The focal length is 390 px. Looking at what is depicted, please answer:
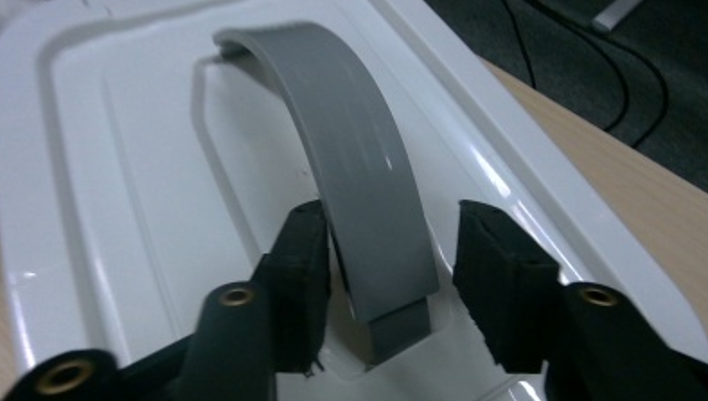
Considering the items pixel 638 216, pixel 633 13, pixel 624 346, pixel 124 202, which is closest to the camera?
pixel 624 346

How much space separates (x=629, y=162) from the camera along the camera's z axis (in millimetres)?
304

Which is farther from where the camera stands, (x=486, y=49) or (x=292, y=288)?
(x=486, y=49)

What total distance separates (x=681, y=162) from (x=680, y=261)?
3.727 ft

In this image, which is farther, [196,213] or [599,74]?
[599,74]

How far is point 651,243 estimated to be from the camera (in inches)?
10.68

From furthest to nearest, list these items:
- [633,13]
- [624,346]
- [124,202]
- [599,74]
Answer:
[633,13]
[599,74]
[124,202]
[624,346]

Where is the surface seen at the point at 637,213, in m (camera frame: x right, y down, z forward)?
(0.209, 0.009, 0.282)

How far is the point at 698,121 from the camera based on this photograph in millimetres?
1199

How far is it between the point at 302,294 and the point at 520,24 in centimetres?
156.3

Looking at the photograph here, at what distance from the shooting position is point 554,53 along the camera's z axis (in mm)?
1308

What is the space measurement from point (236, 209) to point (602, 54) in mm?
1531

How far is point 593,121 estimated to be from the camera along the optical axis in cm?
117.8

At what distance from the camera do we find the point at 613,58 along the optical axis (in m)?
1.312

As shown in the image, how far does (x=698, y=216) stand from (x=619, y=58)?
1315 mm

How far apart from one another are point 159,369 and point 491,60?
1.392 meters

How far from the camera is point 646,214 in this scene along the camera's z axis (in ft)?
0.925

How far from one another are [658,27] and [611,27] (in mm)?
219

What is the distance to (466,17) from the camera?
1370 millimetres

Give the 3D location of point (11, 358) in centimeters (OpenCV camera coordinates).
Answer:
(-18.9, 8.7, 21.7)

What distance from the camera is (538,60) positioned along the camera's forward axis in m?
1.289

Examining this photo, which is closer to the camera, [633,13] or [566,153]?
[566,153]

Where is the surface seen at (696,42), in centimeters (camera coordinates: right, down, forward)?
(122.7, -56.7, 137.8)
